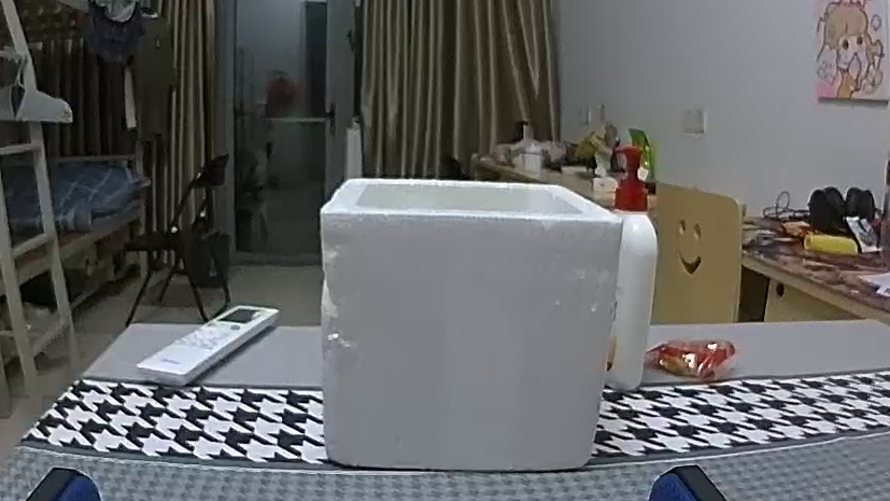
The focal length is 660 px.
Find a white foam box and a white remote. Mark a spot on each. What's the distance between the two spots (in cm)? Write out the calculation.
White foam box: pixel (466, 298), depth ≈ 36.7 cm
White remote: pixel (227, 333), depth ≈ 58.7 cm
Gap across the image ≈ 18.7 cm
Depth gap = 58.7 − 36.7 = 22.0 cm
Distance = √(gap across the image² + depth gap²) = √(18.7² + 22.0²) = 28.9 cm
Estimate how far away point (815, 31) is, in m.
1.510
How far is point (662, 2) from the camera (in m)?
2.436
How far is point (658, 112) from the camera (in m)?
2.592
